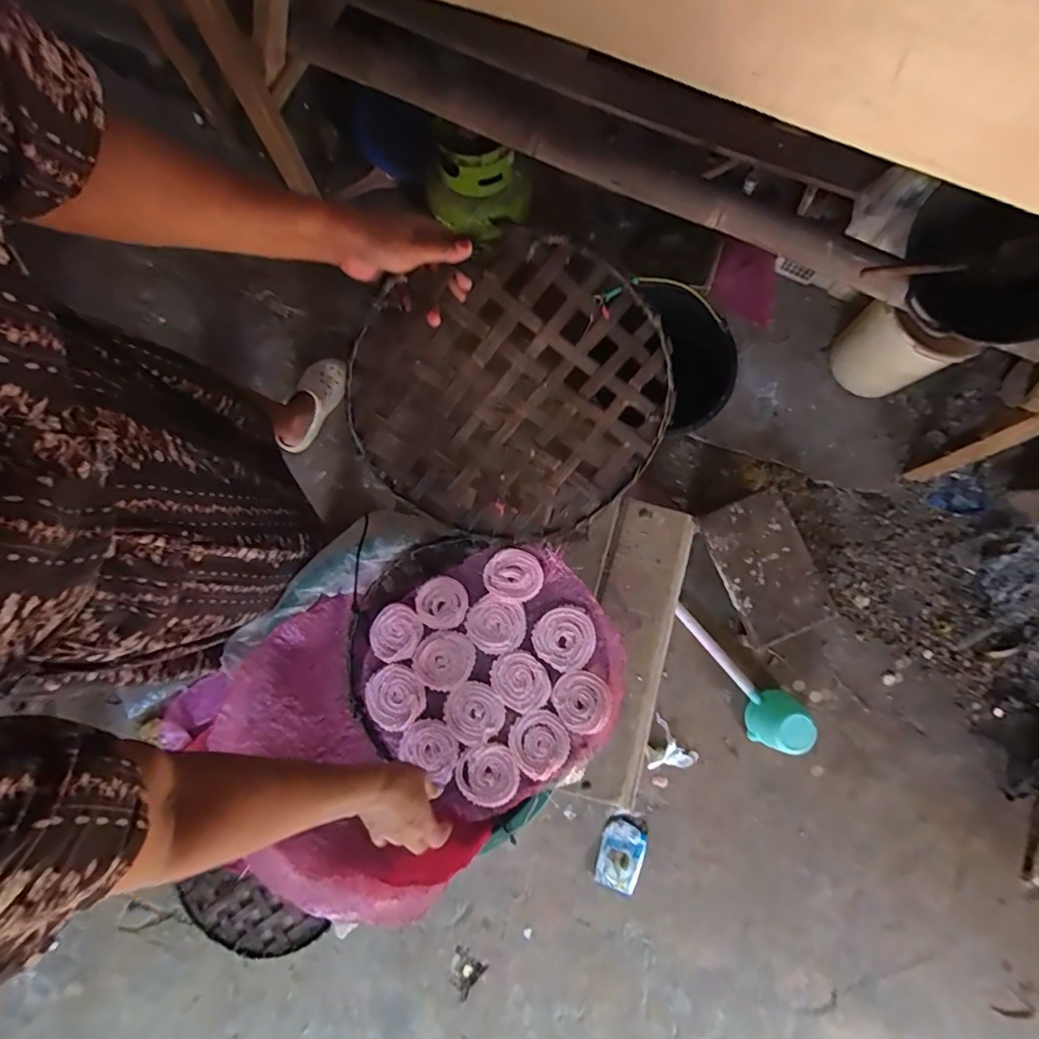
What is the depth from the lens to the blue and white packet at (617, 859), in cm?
112.9
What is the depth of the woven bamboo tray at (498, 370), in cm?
58.9
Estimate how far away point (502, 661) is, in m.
0.665
